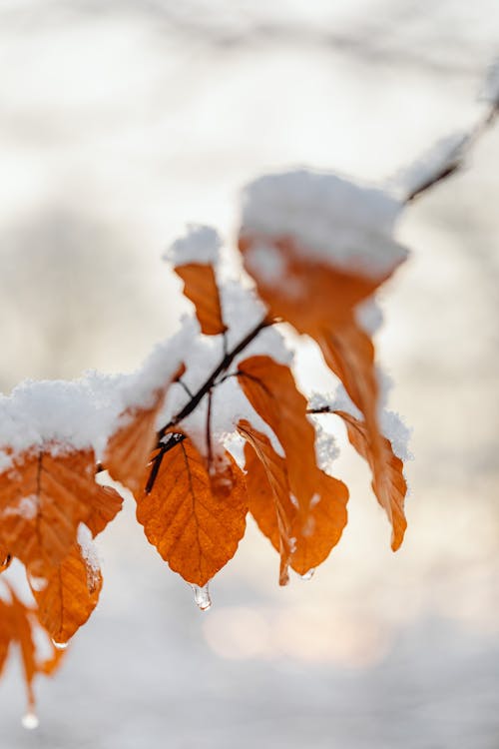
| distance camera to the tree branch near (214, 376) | 42.2 centimeters. |
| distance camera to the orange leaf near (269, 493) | 49.0 centimeters. |
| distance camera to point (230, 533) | 50.0 centimeters. |
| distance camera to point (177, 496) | 50.4 centimeters. |
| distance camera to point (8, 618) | 37.3 centimeters. |
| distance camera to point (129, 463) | 39.9 centimeters. |
